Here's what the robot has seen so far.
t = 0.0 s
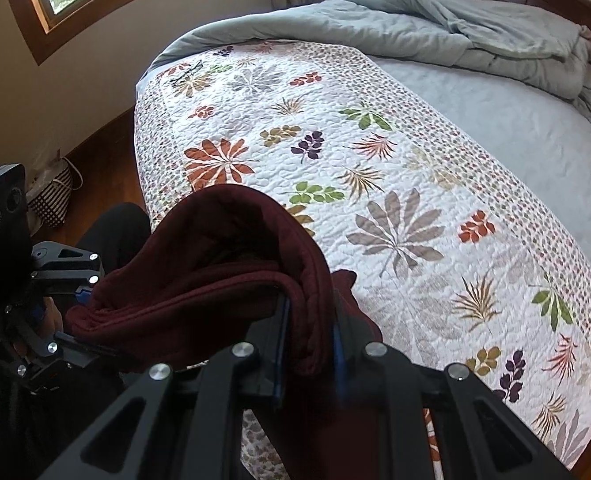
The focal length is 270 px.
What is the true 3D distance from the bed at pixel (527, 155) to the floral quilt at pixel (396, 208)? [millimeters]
About 462 mm.
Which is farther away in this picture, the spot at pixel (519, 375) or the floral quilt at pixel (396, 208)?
The floral quilt at pixel (396, 208).
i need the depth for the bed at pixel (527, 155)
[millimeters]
About 498 mm.
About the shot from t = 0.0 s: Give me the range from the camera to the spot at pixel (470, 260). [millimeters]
About 399 mm.
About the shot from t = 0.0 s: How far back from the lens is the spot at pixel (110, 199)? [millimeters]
About 1210 mm.
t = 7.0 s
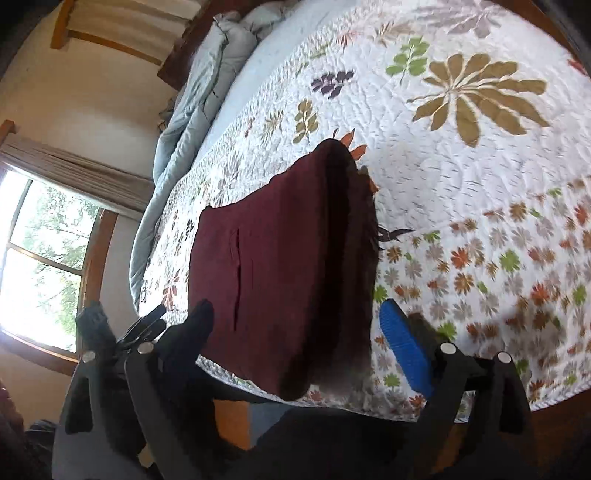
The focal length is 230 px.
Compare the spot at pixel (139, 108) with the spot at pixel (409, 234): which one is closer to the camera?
The spot at pixel (409, 234).
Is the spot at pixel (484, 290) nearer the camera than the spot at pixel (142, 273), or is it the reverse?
The spot at pixel (484, 290).
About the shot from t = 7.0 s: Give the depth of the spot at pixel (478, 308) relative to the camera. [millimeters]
About 91 mm.
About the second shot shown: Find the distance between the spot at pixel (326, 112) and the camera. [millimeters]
About 266 mm.
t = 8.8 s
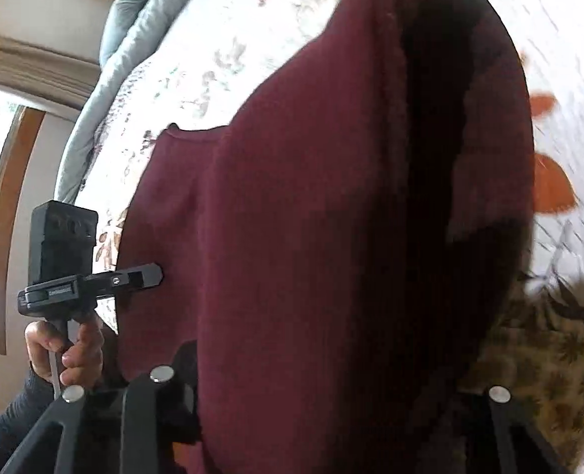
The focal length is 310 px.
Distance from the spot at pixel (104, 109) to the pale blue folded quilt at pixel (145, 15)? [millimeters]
About 348 mm.
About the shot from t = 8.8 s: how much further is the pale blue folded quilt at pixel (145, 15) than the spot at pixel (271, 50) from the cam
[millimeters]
About 415 mm.
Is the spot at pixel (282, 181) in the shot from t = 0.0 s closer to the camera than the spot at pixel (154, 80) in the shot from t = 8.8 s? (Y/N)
Y.
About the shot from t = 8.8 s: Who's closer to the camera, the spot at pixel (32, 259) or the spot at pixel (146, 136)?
The spot at pixel (32, 259).
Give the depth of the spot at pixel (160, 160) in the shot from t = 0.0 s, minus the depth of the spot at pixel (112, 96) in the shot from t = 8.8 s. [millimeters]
-210 mm.
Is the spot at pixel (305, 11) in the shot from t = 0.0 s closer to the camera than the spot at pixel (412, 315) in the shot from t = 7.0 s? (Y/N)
N.
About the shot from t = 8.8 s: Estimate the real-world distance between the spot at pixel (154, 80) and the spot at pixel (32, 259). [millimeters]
About 673 mm.
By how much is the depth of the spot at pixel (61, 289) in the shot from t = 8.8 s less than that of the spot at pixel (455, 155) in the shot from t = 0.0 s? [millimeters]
329 mm.
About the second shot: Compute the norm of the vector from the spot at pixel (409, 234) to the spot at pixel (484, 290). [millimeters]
About 64 mm.
